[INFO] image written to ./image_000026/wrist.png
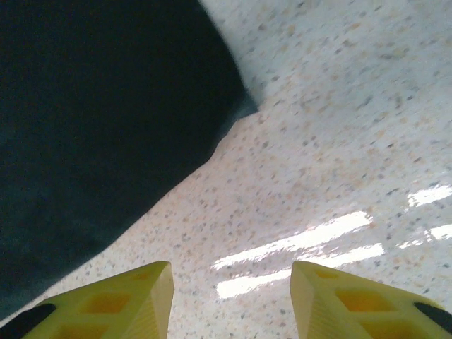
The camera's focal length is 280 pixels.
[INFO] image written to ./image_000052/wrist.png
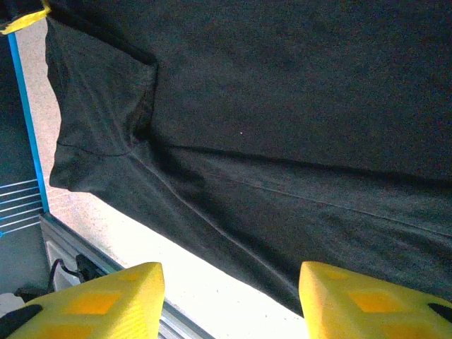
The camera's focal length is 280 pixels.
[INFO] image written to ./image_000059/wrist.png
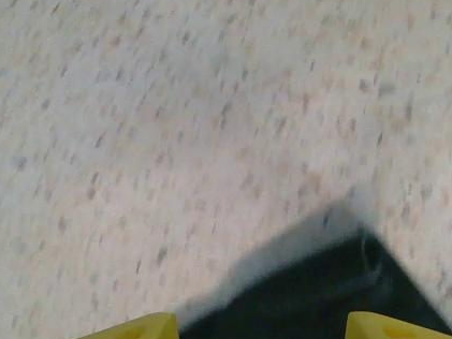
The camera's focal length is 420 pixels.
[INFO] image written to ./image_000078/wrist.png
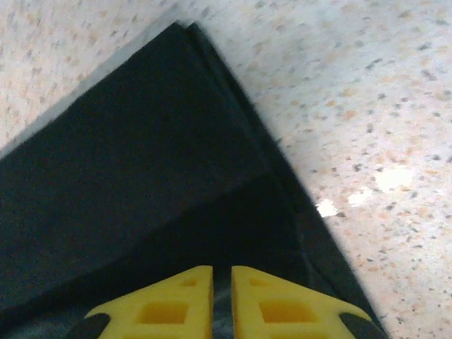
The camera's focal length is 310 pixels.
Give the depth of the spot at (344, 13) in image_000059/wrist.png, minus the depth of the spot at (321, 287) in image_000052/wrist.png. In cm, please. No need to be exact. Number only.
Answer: 6
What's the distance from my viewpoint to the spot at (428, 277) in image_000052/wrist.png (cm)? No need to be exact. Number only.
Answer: 17
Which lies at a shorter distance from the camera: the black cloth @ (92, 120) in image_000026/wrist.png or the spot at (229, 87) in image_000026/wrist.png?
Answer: spot at (229, 87) in image_000026/wrist.png
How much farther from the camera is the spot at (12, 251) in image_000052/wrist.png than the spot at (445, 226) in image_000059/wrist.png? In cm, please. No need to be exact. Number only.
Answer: 53
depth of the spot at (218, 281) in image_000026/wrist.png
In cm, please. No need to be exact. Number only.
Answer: 19
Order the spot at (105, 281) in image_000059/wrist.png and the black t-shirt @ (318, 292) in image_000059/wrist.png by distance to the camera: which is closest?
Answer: black t-shirt @ (318, 292) in image_000059/wrist.png
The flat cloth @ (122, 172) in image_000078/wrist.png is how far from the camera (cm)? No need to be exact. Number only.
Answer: 14
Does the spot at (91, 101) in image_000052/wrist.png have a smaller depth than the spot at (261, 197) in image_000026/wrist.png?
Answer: No
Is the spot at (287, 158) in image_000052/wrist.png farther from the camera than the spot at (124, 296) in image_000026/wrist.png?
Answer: Yes
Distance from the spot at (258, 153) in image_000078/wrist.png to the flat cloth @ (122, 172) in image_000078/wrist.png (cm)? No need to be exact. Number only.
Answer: 6
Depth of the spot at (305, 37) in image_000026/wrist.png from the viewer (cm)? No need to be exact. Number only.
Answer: 13
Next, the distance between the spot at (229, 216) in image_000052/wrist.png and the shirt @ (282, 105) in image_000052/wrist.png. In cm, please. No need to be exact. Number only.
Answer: 11
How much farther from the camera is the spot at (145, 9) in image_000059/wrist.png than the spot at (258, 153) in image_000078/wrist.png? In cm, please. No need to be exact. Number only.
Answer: 3
